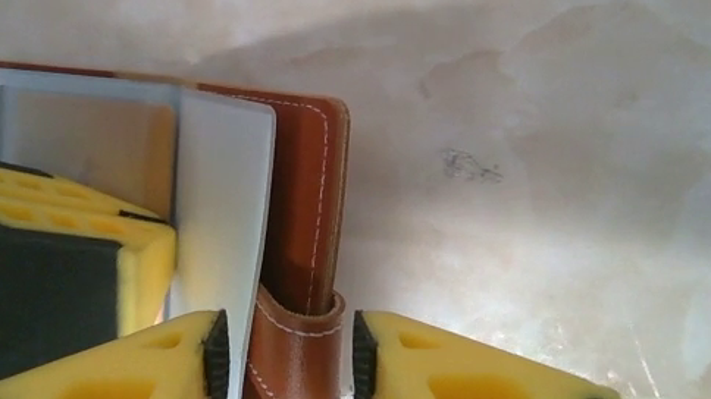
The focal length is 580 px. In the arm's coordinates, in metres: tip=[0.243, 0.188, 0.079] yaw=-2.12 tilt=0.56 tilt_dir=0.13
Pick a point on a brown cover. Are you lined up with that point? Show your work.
Brown cover: at (293, 382)
Where the gripper would land: (341, 287)
Error right in the image ≈ -0.009 m
Error up in the image ≈ -0.020 m
Image right, in the arm's axes = (cos(yaw), sin(yaw)) = (cos(-2.12), sin(-2.12)) = (-0.522, -0.853)
Image up, in the arm's axes = (-sin(yaw), cos(yaw)) = (0.853, -0.522)
Move = error right × image right + error up × image up = -0.009 × (-0.522, -0.853) + (-0.020) × (0.853, -0.522) = (-0.012, 0.018) m
New position = tip + move = (0.243, 0.188) + (-0.012, 0.018) = (0.231, 0.206) m
Length of the move = √((-0.012)² + 0.018²) = 0.022 m
Lined up (within 0.02 m)? 0.022 ≥ 0.02, so no
